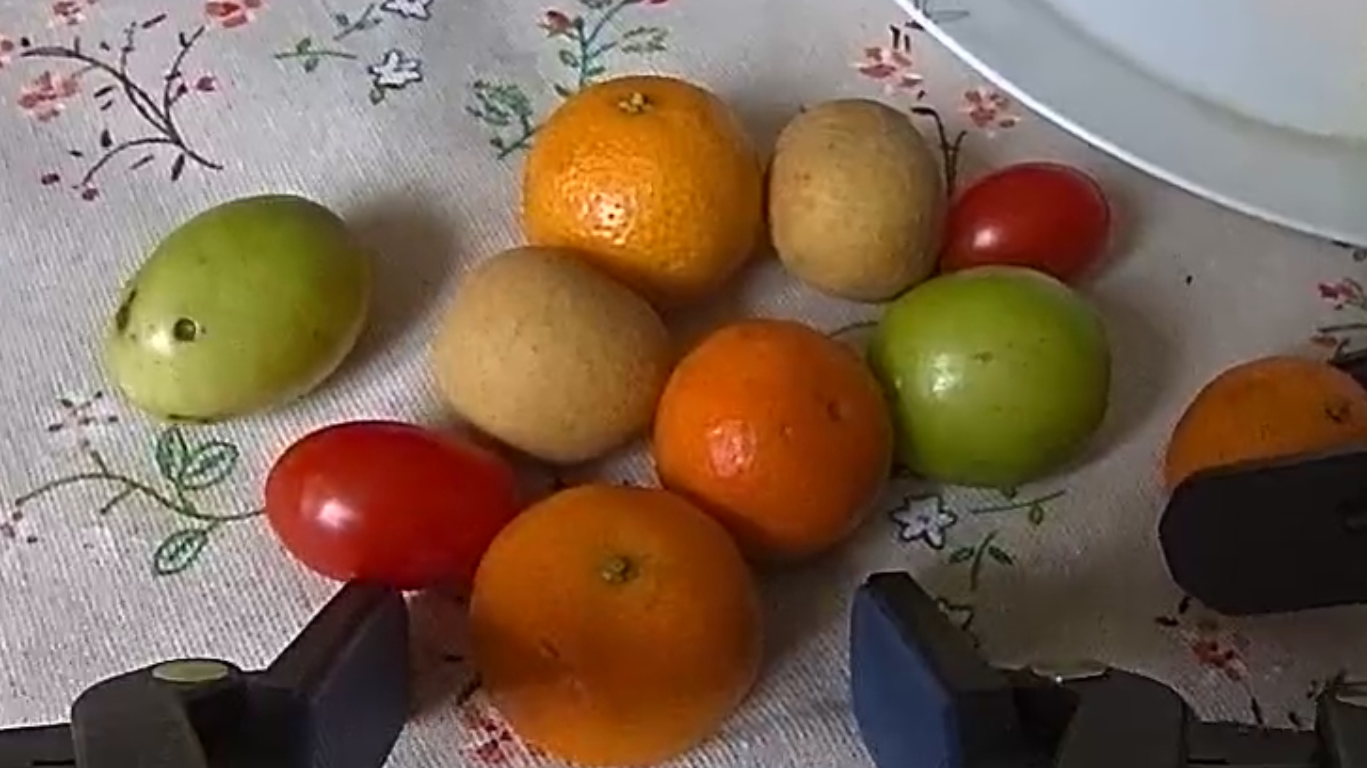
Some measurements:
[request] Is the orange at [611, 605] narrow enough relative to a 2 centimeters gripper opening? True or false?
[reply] false
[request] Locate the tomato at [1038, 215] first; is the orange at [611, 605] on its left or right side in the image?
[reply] left
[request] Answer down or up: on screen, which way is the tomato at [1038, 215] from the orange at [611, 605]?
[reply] up
